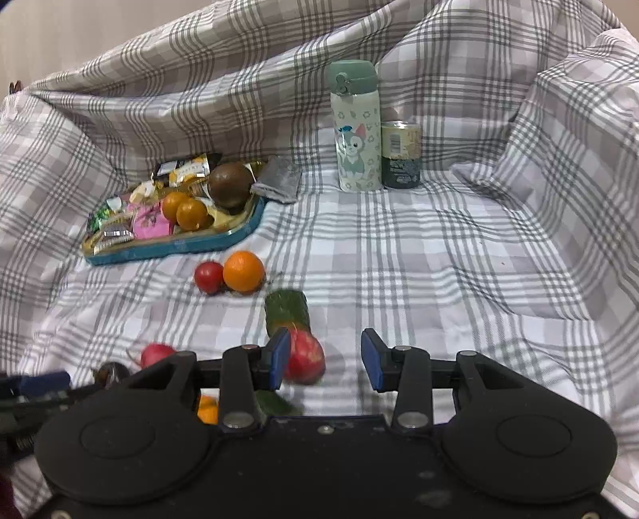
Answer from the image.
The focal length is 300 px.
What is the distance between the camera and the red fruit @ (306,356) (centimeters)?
19.4 centimeters.

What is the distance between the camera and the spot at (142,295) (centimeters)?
29.7 centimeters.

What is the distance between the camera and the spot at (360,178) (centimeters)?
40.7 centimeters.

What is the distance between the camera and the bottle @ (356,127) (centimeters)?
35.3 centimeters.

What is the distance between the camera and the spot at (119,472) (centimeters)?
3.3 centimeters.

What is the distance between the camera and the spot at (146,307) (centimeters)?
28.2 centimeters.

